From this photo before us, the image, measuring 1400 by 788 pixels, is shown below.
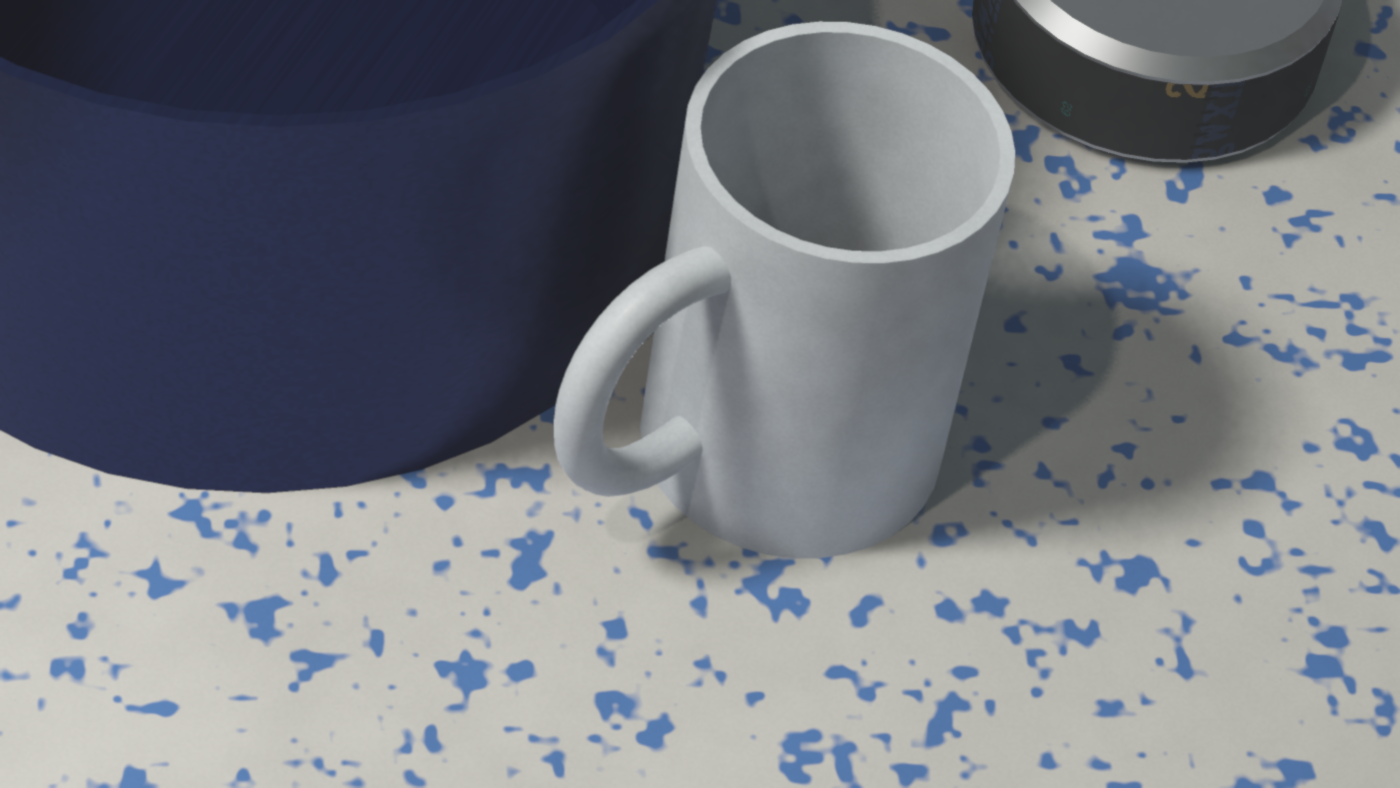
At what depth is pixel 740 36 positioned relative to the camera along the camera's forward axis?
35.35 inches

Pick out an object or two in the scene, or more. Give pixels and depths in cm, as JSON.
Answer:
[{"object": "mug", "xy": [789, 330], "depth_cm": 74.4}]

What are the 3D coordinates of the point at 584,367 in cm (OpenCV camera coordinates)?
(-2.3, -0.5, 73.6)

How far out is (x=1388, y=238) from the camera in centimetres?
87.8

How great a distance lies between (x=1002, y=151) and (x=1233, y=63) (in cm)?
13.1

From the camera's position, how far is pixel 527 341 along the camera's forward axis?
2.591 feet

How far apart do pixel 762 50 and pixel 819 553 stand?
4.33 inches

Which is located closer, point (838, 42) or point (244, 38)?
point (838, 42)

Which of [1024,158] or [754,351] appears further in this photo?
[1024,158]

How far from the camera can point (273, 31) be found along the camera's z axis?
877mm

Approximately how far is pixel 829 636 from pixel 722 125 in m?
0.11

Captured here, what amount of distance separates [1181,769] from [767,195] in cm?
14.9

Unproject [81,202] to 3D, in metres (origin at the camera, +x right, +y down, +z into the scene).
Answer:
(-0.120, -0.037, 0.727)

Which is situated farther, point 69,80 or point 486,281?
point 69,80

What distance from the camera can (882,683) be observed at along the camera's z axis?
30.70 inches

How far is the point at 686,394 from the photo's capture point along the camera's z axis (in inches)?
30.63

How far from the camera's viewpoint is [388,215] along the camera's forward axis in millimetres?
732

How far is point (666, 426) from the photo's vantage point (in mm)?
783
